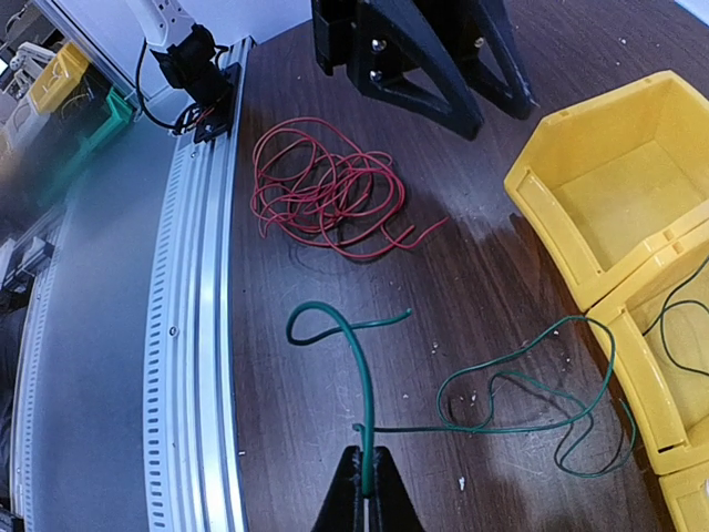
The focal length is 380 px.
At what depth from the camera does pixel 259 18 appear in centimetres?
63.3

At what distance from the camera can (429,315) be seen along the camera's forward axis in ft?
0.932

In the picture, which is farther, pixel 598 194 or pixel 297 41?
pixel 297 41

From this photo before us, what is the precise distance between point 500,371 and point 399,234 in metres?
0.144

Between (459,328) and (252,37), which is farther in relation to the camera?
(252,37)

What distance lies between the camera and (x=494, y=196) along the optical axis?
0.307 m

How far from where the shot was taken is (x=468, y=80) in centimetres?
18.8

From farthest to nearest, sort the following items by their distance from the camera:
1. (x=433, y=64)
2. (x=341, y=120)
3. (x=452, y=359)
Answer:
1. (x=341, y=120)
2. (x=452, y=359)
3. (x=433, y=64)

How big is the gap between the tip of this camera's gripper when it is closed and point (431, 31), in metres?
0.164

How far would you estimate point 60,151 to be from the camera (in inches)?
25.44

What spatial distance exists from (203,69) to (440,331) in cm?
50.1

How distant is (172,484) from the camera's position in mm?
290

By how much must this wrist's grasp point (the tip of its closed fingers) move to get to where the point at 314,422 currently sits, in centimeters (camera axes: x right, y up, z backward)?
(-3.8, -7.1, -18.5)

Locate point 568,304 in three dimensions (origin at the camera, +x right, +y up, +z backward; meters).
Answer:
(0.153, -0.030, -0.246)

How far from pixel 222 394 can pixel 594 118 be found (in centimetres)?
38.7

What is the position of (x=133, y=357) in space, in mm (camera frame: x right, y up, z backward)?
(-267, -110, -379)

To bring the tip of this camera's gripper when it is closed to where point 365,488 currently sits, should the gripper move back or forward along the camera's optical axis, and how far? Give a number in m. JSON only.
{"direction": "back", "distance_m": 0.019}

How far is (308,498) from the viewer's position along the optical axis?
251 millimetres

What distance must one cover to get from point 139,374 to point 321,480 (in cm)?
25.2

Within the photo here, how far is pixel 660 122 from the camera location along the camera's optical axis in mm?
238

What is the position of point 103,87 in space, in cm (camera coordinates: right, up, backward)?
(-54.9, 37.8, -61.4)

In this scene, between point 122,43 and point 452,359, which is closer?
point 452,359

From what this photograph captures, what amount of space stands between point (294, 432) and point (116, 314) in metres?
0.313

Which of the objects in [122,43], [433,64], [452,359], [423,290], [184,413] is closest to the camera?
[433,64]

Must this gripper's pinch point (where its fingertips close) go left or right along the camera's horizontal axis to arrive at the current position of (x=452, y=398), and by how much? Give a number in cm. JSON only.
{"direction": "right", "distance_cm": 6.4}

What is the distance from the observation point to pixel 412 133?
372 millimetres

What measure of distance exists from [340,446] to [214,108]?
514mm
